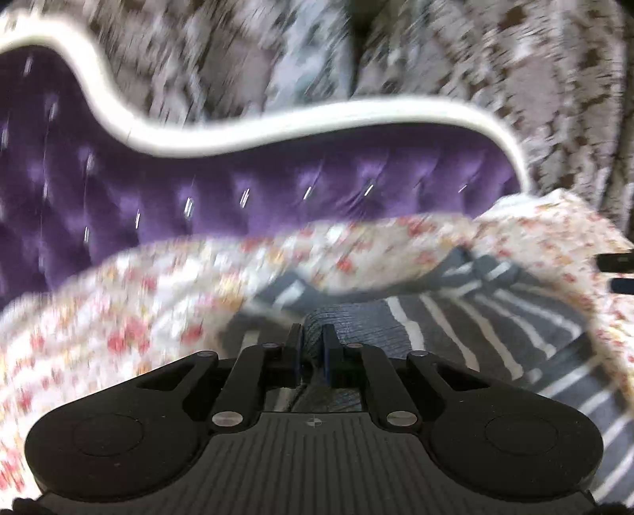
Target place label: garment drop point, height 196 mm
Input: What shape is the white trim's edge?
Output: Wavy, with smooth curves
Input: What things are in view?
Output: Sofa or bed back, floral fabric, striped garment, curtain, black gripper
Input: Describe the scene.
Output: A black gripper points toward a grey and white striped cloth lying on floral fabric. Behind it is a purple tufted back with a curved white trim. A mottled grey-brown curtain hangs in the background.
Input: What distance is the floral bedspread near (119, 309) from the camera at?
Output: 270 mm
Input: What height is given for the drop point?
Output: The drop point height is given as 196 mm.
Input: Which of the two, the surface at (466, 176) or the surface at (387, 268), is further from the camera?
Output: The surface at (466, 176)
